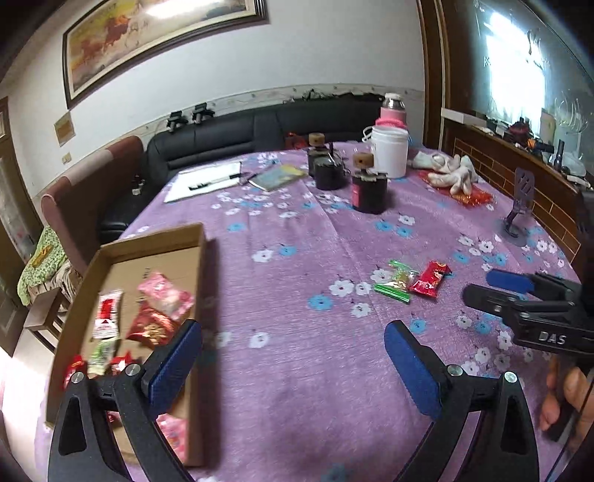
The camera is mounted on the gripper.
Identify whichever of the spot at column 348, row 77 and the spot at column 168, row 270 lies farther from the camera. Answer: spot at column 348, row 77
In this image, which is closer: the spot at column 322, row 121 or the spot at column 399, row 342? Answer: spot at column 399, row 342
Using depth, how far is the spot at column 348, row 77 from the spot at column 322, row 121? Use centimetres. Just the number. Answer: 48.1
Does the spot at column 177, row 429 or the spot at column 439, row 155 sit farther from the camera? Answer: spot at column 439, row 155
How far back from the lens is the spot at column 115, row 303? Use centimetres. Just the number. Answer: 22.9
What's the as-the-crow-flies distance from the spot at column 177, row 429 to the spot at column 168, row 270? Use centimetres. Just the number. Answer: 21.8
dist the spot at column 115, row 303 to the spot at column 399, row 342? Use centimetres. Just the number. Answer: 31.7
